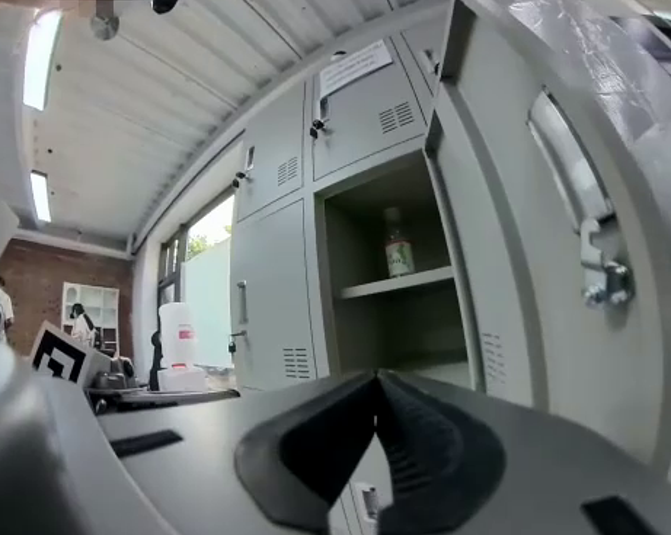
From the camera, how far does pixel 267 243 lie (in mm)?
526

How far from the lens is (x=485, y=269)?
0.670 ft

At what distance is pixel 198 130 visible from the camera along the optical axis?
69.98 inches

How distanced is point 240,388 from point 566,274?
2.167 ft

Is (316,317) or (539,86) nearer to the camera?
(539,86)

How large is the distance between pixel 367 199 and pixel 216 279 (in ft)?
7.208

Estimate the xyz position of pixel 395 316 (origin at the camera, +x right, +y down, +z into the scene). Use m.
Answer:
(0.196, 0.165, 0.704)

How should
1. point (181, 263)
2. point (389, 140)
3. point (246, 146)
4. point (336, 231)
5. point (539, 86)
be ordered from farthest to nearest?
point (181, 263) → point (246, 146) → point (336, 231) → point (389, 140) → point (539, 86)

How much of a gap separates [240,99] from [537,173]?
2.203 m

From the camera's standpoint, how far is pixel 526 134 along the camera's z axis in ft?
0.345

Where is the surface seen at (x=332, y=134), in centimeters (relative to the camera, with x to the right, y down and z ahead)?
(-1.5, -30.6, 46.4)

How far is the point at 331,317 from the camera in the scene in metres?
0.413

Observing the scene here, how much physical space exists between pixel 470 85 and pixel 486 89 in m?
0.035

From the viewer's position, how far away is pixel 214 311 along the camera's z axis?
2183 mm

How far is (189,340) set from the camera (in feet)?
4.830

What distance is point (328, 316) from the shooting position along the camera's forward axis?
41.0 centimetres

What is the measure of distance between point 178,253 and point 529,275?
3.569 meters

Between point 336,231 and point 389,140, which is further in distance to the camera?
point 336,231

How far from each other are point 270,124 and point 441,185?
60.3 cm

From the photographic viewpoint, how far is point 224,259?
2166 millimetres

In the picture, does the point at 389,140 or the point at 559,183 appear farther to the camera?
the point at 389,140

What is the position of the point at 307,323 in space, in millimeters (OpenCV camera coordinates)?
(-54, 107, 420)

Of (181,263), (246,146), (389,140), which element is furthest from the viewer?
(181,263)
